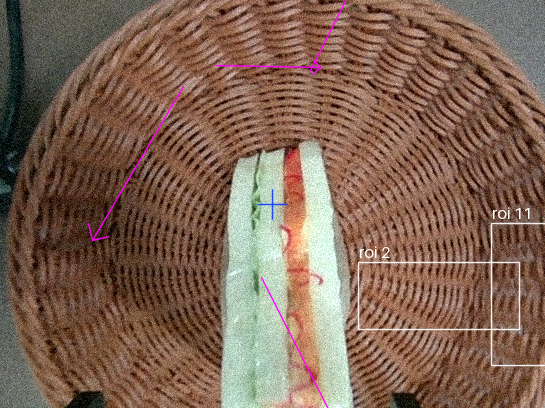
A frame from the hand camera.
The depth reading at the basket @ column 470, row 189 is 27.8 cm.
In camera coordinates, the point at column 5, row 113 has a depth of 29.1 cm.
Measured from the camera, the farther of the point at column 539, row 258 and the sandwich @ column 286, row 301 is the point at column 539, row 258.
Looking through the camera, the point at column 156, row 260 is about 28.3 cm away.
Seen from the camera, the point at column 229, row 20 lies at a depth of 24.9 cm.
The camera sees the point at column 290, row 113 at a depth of 27.8 cm.
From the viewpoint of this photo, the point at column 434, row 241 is 27.5 cm away.
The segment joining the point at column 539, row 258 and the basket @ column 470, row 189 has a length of 5.5 cm.
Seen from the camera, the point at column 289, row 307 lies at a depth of 19.6 cm.
